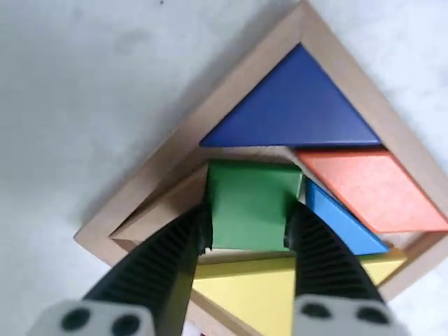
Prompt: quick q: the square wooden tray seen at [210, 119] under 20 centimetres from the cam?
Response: Yep

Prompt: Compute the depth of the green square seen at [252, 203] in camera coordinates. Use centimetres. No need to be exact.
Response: Approx. 14 centimetres

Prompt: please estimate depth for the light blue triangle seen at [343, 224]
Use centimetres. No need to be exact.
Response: Approx. 15 centimetres

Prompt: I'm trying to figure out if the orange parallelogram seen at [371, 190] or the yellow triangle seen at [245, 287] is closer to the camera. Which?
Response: The orange parallelogram

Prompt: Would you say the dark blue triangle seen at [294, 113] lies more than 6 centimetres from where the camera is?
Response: Yep

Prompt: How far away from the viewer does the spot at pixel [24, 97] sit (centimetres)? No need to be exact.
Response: Approx. 13 centimetres

